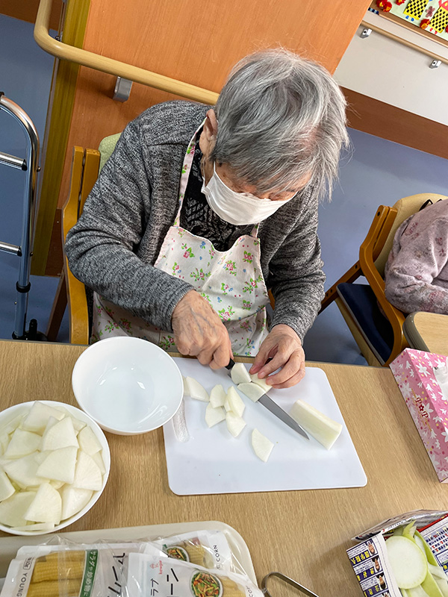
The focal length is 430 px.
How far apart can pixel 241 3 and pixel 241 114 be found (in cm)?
96

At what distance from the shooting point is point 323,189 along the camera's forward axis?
100 centimetres

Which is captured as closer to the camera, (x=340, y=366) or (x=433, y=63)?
(x=340, y=366)

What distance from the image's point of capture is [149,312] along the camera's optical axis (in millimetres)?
971

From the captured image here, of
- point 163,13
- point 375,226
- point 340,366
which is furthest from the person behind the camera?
point 375,226

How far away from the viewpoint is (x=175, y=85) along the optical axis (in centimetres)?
151

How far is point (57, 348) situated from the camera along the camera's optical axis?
85 cm

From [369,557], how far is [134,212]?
0.86m

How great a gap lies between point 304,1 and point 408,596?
1.72 meters

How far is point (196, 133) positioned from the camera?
100cm

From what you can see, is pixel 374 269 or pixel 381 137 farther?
pixel 381 137

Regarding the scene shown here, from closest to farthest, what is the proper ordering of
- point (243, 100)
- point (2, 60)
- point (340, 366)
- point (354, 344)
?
point (243, 100)
point (340, 366)
point (354, 344)
point (2, 60)

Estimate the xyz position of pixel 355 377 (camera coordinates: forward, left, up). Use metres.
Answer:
(1.09, -0.33, -0.20)

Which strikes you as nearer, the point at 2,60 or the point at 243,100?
the point at 243,100

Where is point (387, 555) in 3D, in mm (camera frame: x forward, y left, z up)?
(715, -273, -428)

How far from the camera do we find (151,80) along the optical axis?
146 centimetres

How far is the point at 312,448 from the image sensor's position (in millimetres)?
888

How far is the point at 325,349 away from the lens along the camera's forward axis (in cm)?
235

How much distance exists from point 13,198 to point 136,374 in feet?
5.77

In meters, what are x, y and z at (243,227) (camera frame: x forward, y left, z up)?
(1.12, -0.05, 0.18)

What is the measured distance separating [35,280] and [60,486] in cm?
163

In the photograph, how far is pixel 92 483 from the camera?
2.05 ft

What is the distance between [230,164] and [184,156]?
226 mm
